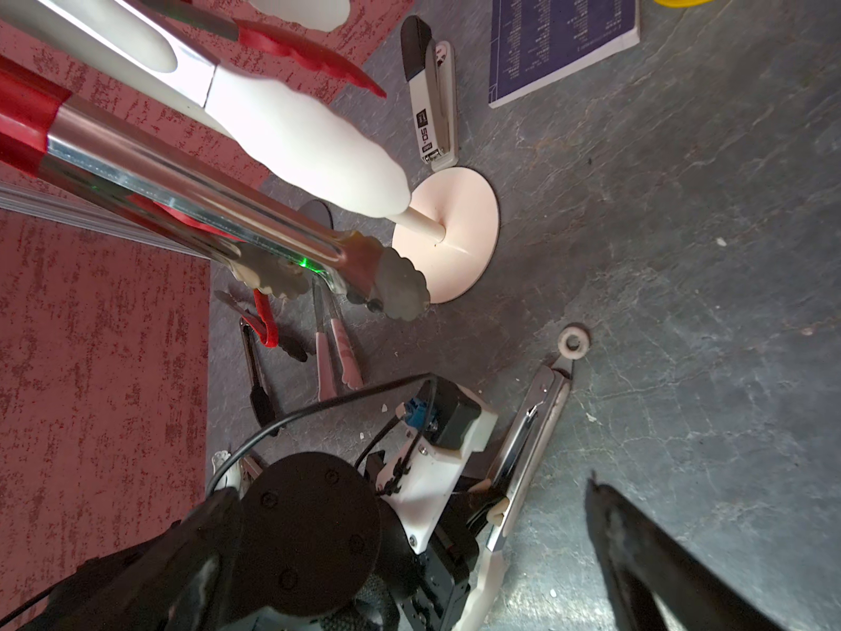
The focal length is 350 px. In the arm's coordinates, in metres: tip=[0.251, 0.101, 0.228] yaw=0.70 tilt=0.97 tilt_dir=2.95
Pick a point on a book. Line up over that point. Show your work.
Book: at (551, 38)
Spot straight below the gripper: (620, 442)
Gap right in the image ≈ -0.015 m
Gap up in the image ≈ 0.327 m
Image right, in the arm's axes = (cos(yaw), sin(yaw)) = (cos(0.70), sin(0.70)) = (0.765, 0.644)
Image up, in the arm's axes = (-sin(yaw), cos(yaw)) = (-0.644, 0.765)
Move = gap right · image right + gap up · image up = -0.015 · (0.765, 0.644) + 0.327 · (-0.644, 0.765) = (-0.222, 0.240) m
Goal = tip + move = (0.251, 0.101) + (-0.222, 0.240) = (0.029, 0.341) m
Distance to move = √((-0.222)² + 0.240²) = 0.327 m
Lined up before moving (within 0.02 m)? 0.327 ≥ 0.02, so no
